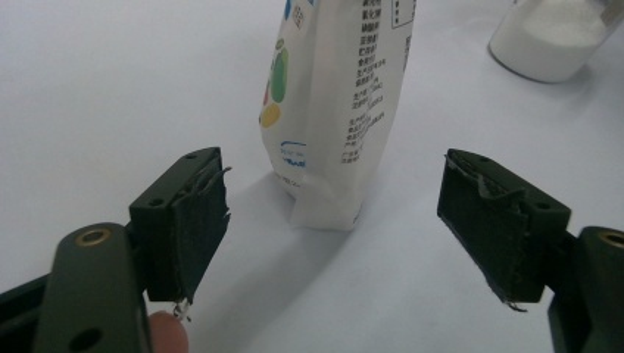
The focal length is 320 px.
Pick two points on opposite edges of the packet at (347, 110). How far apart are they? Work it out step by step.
Real size ≈ 5.2 cm
Edge pixels: (266, 93), (392, 120)
Size in the image = √((392 - 266)² + (120 - 93)²) = 129 px
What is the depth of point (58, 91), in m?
0.189
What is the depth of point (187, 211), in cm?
7.8
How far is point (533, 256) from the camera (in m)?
0.073
